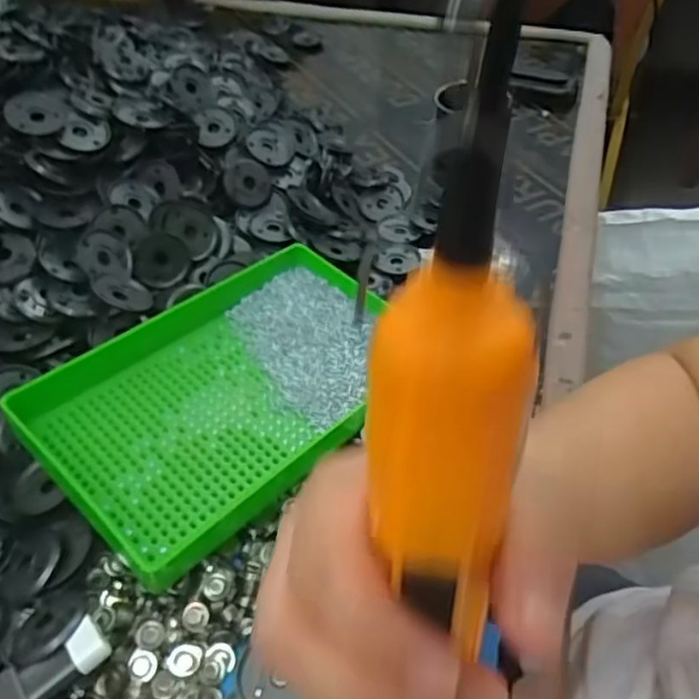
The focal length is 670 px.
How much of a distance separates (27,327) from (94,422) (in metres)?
0.096

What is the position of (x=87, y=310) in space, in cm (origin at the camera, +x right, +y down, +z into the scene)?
(-18.0, -2.7, 46.1)

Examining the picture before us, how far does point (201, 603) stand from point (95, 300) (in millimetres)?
219

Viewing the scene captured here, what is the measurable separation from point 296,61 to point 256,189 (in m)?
0.388

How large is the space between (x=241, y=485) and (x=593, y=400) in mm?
207

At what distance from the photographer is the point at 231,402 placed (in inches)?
17.30

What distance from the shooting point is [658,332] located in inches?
32.07

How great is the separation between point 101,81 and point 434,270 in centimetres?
54.4

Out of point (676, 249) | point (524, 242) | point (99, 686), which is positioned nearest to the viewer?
point (99, 686)

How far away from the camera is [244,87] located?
63.8 centimetres

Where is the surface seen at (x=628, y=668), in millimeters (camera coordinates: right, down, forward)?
(142, 162, 339)

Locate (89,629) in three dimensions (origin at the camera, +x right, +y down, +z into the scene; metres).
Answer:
(-0.129, 0.139, 0.337)

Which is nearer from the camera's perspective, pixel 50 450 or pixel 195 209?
pixel 50 450

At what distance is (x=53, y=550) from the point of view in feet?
1.256

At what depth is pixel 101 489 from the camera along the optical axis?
388 mm

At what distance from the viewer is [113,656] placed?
34.7 cm

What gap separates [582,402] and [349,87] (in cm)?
61.1

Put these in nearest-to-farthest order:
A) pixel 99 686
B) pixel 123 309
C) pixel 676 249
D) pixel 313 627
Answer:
pixel 313 627 < pixel 99 686 < pixel 123 309 < pixel 676 249

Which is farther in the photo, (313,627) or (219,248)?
(219,248)

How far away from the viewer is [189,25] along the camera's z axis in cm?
97.7

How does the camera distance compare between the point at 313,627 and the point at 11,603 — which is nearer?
the point at 313,627

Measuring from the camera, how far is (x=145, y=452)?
40.7cm

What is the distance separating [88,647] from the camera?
330 millimetres
